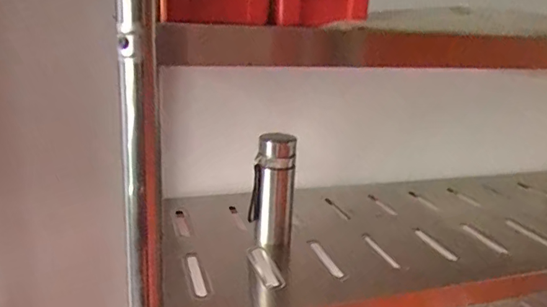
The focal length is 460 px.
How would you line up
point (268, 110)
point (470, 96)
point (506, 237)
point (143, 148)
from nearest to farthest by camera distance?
point (143, 148) → point (268, 110) → point (506, 237) → point (470, 96)

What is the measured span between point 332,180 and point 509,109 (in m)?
0.507

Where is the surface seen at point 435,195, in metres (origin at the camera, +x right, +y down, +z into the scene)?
(0.399, 0.105, 1.128)

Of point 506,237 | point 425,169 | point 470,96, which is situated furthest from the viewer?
point 425,169

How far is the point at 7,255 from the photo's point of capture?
89.1 cm

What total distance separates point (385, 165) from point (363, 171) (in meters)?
0.070

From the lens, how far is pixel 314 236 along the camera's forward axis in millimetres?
846

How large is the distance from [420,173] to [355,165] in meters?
0.230

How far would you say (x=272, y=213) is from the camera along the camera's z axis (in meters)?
0.798

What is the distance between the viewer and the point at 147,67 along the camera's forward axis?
45.4 centimetres

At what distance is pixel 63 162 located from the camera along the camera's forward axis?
2.267 ft

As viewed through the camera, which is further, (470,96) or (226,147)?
(470,96)

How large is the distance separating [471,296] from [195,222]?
539mm

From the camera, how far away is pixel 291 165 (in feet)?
2.557

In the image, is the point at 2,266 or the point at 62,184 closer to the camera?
the point at 62,184

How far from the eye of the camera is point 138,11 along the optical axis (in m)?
0.425

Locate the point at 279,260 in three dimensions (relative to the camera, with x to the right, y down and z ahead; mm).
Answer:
(11, 199, 843)

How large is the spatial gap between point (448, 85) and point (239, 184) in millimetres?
566

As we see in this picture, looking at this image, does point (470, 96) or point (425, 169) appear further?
point (425, 169)

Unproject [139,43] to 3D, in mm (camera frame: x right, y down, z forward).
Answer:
(-129, -106, 441)

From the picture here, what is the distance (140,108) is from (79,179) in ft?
1.090

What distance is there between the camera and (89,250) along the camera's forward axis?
903 mm

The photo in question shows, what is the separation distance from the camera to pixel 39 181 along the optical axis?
735 mm
